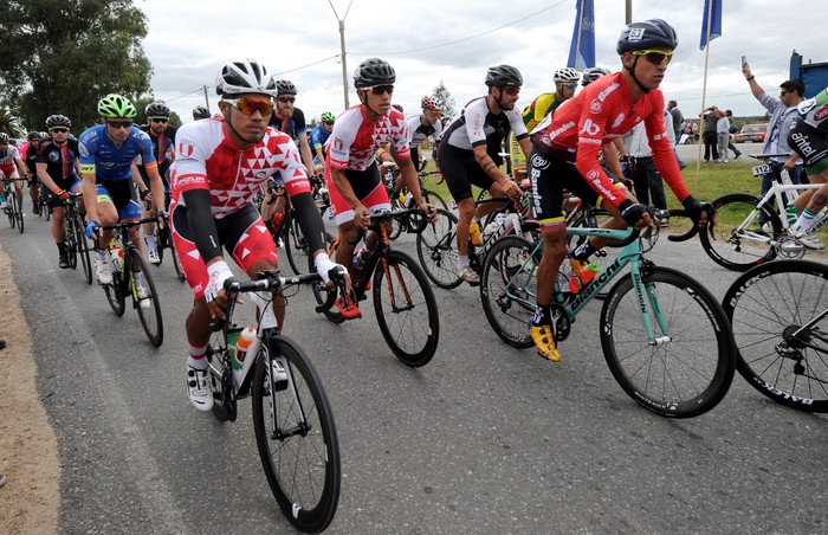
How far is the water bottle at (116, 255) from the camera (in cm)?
542.2
